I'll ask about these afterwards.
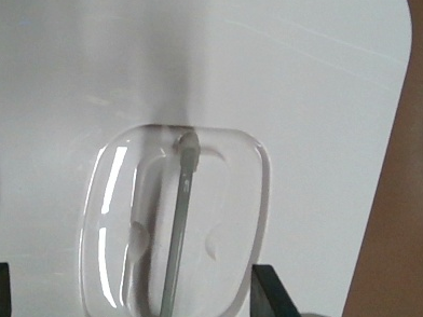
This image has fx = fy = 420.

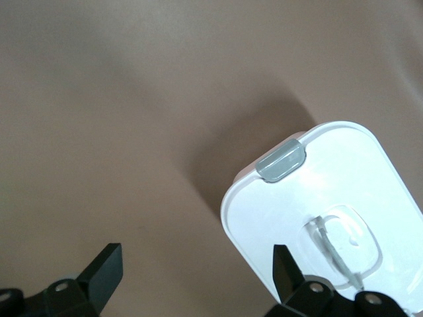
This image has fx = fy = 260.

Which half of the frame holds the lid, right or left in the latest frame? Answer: Right.
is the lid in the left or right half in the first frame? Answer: Left.
